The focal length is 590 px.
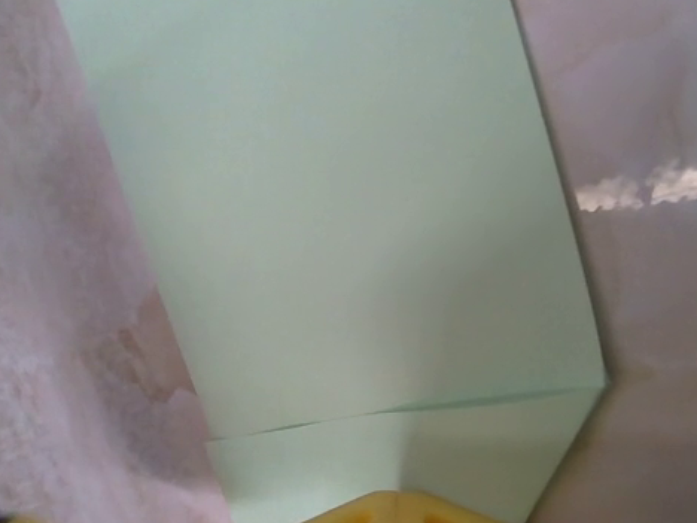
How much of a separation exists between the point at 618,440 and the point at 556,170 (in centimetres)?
3.0

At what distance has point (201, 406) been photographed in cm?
13.1

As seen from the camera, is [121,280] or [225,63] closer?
[225,63]

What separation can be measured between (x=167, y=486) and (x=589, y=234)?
13.6cm

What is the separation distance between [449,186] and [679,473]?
0.041 meters

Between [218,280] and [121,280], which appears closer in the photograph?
[218,280]

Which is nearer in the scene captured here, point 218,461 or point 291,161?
point 291,161

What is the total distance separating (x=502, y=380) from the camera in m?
0.071

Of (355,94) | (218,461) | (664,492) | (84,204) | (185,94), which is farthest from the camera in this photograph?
(84,204)

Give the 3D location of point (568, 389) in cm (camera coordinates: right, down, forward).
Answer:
(2.5, 1.5, 6.5)

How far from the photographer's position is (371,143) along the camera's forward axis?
0.080 meters

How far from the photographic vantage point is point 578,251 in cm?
6.1

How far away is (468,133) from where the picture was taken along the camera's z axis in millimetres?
68

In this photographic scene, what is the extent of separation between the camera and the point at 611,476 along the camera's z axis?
2.46 inches

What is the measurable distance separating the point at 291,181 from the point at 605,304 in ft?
0.171

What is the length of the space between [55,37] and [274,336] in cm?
9.3

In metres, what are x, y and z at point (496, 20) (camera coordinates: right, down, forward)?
(0.016, -0.026, 0.063)

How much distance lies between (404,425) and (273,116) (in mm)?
51

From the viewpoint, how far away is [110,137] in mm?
135

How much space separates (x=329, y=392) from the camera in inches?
3.82

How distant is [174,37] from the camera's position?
109 mm

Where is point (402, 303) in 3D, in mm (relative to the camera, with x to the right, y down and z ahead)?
(8, 6, 81)

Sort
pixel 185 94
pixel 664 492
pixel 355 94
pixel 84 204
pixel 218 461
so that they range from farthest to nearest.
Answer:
pixel 84 204 → pixel 218 461 → pixel 185 94 → pixel 355 94 → pixel 664 492
